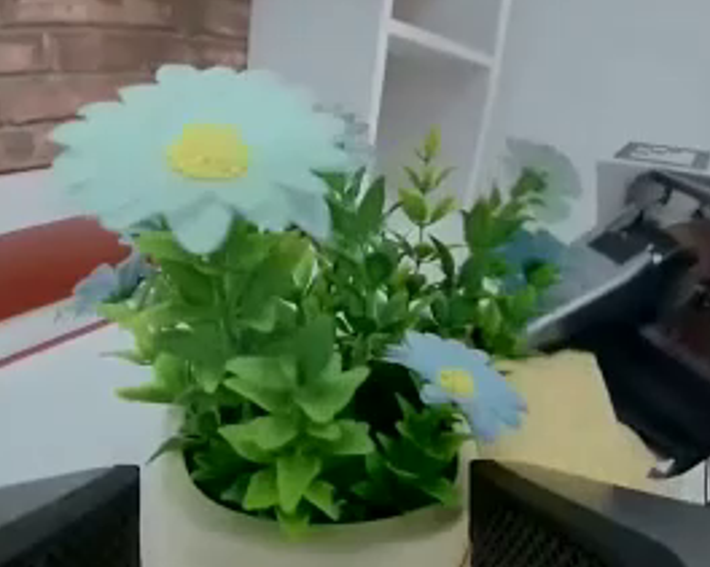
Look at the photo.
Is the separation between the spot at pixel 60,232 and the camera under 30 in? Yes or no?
Yes
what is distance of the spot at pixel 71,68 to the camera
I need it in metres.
The camera is 0.403 m from the spot at pixel 71,68.
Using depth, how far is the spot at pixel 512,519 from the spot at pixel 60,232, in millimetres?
Estimated: 426 mm.
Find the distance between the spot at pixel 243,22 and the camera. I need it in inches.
It's about 21.8 in away.
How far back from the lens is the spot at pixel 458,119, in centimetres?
Approximately 61.9 cm.
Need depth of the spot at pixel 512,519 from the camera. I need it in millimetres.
Roughly 73 mm.
